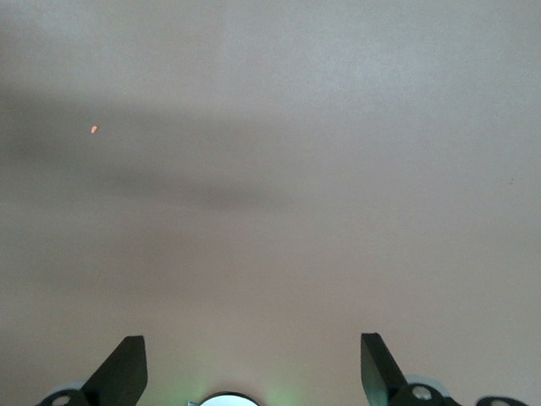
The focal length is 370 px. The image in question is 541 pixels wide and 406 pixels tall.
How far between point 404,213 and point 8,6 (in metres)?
0.657

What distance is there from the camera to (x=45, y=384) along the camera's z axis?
0.733 m

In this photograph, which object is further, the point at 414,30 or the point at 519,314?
the point at 519,314

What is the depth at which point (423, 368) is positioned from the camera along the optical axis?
2.205 ft

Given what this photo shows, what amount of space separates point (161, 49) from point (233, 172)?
0.204 m

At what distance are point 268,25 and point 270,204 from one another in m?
0.263

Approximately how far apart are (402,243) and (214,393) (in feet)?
1.532

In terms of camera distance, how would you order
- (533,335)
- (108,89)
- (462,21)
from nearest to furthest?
(462,21), (108,89), (533,335)

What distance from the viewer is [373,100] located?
0.531 meters

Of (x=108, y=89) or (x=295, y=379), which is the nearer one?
(x=108, y=89)

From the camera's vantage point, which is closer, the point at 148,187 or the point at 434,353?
the point at 148,187

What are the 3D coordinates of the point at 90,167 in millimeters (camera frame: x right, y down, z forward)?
(-288, -57, 587)

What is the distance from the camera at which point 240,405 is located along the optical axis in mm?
694

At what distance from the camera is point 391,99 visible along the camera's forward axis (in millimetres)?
529

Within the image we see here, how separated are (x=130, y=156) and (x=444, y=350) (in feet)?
2.114

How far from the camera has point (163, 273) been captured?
0.639 meters

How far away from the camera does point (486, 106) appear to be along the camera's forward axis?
1.719 ft

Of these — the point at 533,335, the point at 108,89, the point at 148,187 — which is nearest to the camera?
the point at 108,89

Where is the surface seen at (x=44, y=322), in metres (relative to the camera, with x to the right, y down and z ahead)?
(-0.423, 0.224, 0.685)

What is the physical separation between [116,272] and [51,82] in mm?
321

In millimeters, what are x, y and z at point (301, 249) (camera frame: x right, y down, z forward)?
(52, 78, 611)

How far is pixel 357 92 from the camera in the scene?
52.9 cm

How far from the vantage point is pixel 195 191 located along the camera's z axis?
59.0 centimetres
